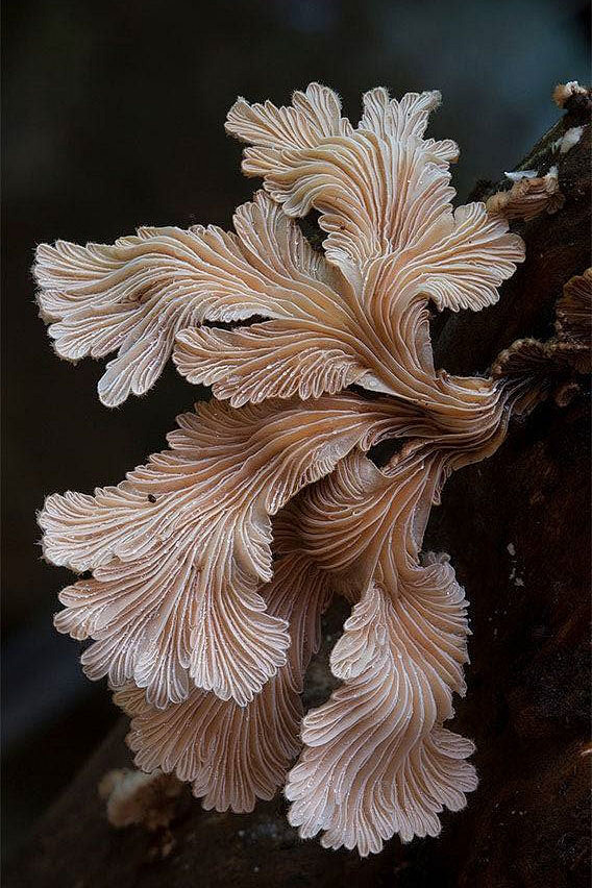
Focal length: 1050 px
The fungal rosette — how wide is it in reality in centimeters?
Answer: 2.3 centimetres
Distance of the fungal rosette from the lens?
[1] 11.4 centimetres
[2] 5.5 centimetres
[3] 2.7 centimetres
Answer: [2]
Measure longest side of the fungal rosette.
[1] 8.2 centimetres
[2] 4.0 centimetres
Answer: [2]
